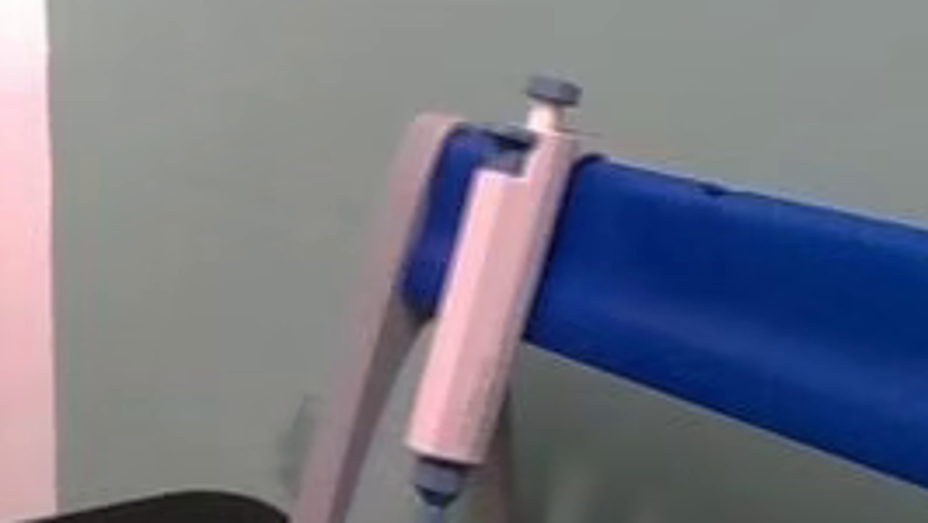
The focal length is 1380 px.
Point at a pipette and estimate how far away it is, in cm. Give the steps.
Pixel: (514, 203)
Endpoints: (428, 358), (509, 383)
Span in pixels = √((509 − 428)² + (383 − 358)²) = 85 px
Physical span ≈ 3.0 cm
Depth = focal length × physical span ÷ span in pixels = 1380 × 3.0 ÷ 85 = 48.7 cm
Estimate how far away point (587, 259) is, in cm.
47.5
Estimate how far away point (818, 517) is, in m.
0.538
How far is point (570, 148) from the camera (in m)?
0.474
